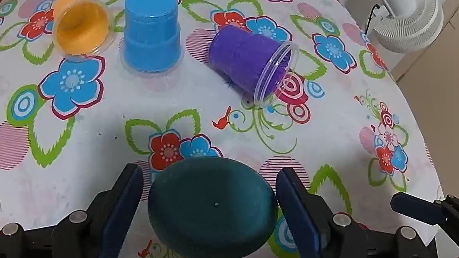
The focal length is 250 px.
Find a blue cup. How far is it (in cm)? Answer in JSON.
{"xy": [151, 32], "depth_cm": 22.8}
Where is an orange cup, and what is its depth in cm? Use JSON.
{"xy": [80, 28], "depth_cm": 29.7}
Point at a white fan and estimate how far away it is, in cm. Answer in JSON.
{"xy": [406, 12], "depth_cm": 54.6}
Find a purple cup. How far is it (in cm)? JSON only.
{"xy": [251, 60], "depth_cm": 23.1}
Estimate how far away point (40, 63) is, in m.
0.266
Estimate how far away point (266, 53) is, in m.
0.224
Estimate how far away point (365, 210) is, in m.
0.216
